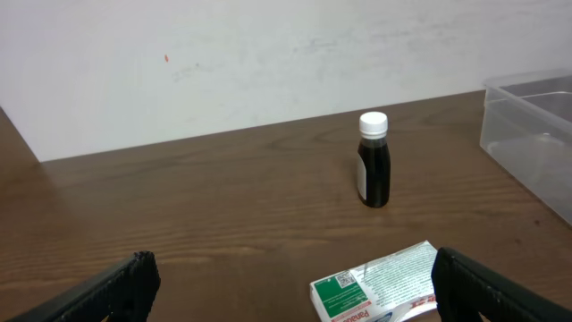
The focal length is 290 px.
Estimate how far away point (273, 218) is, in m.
0.370
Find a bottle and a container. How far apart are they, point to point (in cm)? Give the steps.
Bottle: pixel (374, 165), depth ≈ 33.0 cm
Container: pixel (527, 121), depth ≈ 32.7 cm
Offset in the image plane ≈ 18.3 cm
Depth offset = 33.0 − 32.7 = 0.3 cm
Distance = √(offset in the image plane² + depth offset²) = √(18.3² + 0.3²) = 18.3 cm
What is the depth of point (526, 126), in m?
0.330
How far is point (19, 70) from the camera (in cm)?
53.8
